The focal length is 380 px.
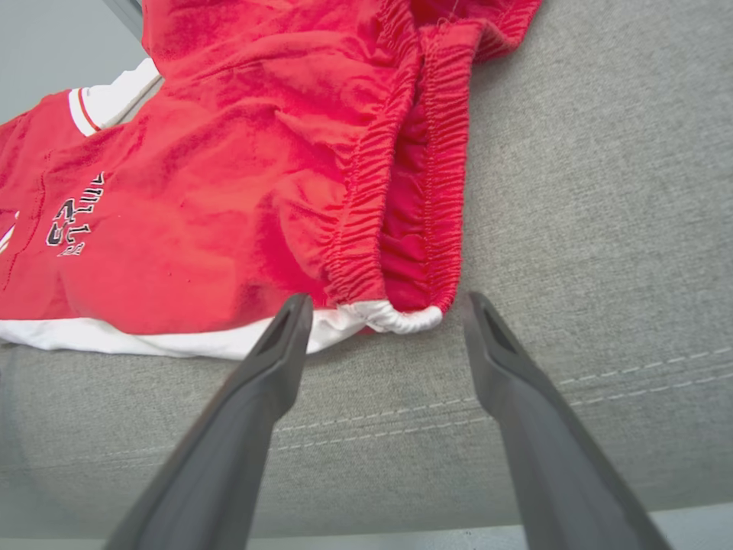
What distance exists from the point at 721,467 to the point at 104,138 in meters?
0.344

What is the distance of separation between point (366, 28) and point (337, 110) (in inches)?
1.45

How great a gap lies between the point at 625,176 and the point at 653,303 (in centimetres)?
4.1

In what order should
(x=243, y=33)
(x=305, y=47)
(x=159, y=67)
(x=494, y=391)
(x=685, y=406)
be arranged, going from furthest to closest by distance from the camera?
(x=159, y=67)
(x=243, y=33)
(x=305, y=47)
(x=685, y=406)
(x=494, y=391)

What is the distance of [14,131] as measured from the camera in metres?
0.330

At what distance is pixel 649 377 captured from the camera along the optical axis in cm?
10.4

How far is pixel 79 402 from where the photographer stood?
0.195 metres

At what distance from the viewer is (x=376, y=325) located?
12.0cm

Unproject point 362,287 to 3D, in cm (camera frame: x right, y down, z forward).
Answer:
(-0.1, 0.4, 10.9)

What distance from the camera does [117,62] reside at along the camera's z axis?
0.696 m

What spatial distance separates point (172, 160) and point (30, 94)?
84.6 cm

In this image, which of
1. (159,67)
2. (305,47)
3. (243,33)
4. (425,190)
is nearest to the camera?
(425,190)

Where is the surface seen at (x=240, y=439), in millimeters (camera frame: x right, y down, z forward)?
(-22, 29, 67)

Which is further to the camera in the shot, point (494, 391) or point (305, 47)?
point (305, 47)

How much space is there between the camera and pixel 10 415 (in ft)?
0.750

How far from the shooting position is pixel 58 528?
8.53 inches

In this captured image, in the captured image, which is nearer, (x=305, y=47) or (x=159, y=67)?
(x=305, y=47)

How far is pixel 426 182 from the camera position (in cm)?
13.5

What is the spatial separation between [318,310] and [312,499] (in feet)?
0.260

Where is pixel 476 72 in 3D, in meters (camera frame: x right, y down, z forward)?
(0.045, -0.083, 0.153)

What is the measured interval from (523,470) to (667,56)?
146 millimetres

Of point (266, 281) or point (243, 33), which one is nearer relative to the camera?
point (266, 281)

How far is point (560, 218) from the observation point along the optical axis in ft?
0.398
